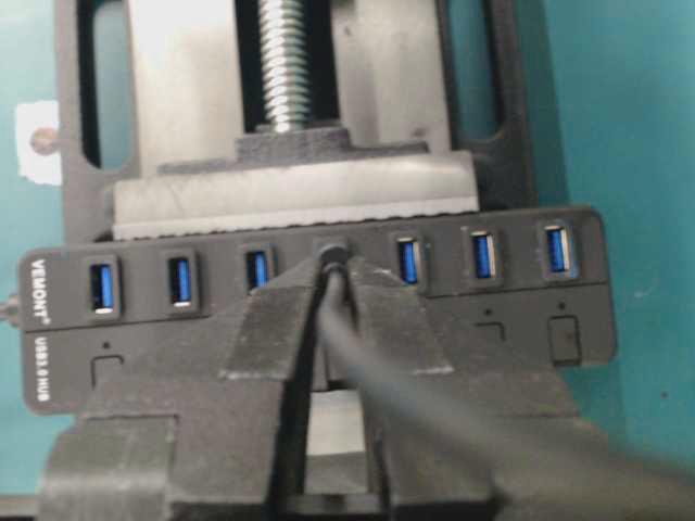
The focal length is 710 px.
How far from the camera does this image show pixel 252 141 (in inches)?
7.93

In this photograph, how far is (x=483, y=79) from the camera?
257mm

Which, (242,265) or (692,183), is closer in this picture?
(242,265)

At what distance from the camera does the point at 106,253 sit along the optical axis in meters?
0.190

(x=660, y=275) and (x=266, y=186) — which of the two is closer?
(x=266, y=186)

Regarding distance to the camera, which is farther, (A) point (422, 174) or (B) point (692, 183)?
(B) point (692, 183)

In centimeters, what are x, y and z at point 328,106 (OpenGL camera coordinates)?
(-0.5, 5.5, -23.8)

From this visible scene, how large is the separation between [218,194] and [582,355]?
0.358 feet

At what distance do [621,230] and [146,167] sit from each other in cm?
16.5

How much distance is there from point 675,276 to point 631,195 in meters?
0.033

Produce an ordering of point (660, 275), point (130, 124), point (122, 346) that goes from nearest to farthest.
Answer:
point (122, 346), point (130, 124), point (660, 275)

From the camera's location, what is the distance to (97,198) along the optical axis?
23.7cm

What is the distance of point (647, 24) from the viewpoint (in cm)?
25.9

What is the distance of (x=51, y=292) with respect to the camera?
7.44 inches

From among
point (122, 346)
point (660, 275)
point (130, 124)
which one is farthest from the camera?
point (660, 275)

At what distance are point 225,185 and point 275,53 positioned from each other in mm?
45

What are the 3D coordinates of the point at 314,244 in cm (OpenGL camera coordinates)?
(-0.8, 0.7, -19.3)

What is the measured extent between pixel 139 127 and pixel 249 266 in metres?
0.065

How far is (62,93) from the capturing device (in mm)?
243

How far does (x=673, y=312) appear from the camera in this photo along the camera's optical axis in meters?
0.250

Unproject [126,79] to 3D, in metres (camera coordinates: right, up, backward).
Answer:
(-0.078, 0.068, -0.253)

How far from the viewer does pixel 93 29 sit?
9.99 inches
